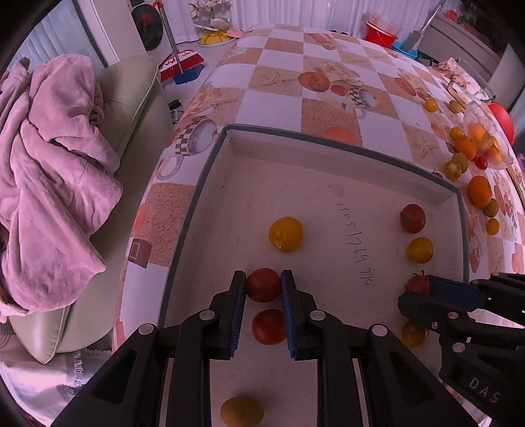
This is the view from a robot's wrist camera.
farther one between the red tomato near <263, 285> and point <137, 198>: Point <137, 198>.
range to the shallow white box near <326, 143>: 12.9 cm.
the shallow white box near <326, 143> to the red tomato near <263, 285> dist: 10.2 cm.
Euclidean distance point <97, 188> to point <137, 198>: 26.2 cm.
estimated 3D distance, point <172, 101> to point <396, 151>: 125.8 cm.
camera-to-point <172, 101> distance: 97.4 cm.
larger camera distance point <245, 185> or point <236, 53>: Point <236, 53>.
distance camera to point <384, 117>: 18.4 cm.
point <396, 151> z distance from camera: 16.7 cm.
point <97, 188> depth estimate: 27.8 cm.
